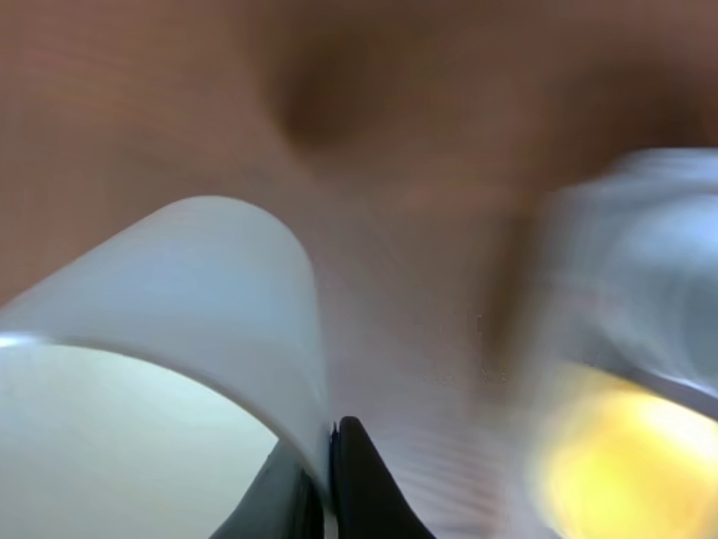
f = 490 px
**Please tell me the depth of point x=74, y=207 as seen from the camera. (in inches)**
around 11.4 inches

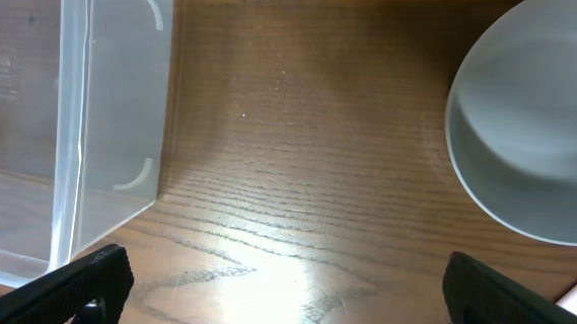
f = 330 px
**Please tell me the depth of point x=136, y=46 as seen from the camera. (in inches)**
around 8.8 inches

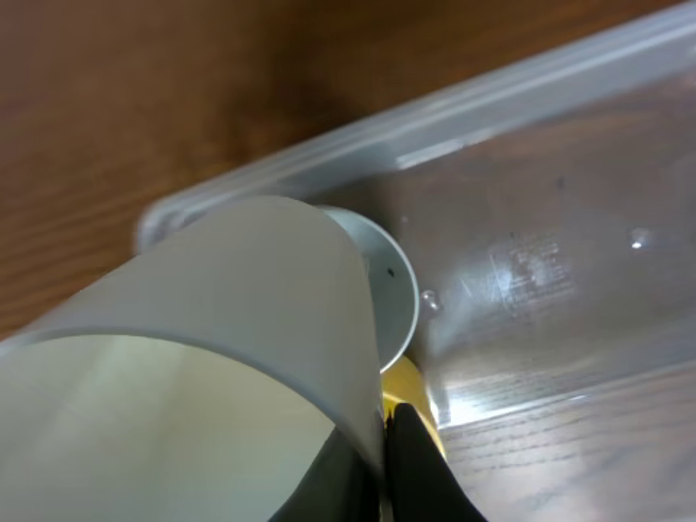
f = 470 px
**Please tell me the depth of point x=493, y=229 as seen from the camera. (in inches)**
around 10.2 inches

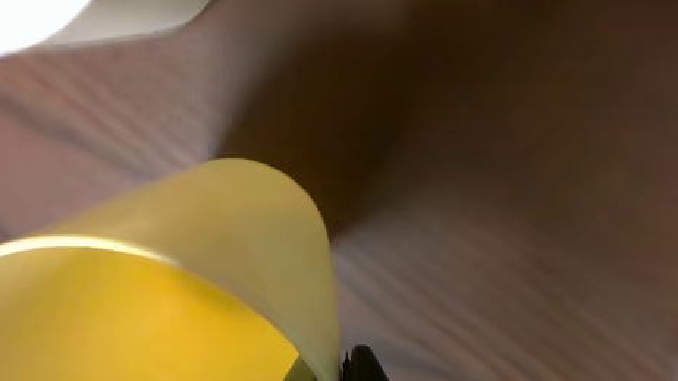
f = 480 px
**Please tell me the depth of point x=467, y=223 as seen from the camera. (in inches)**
around 7.0 inches

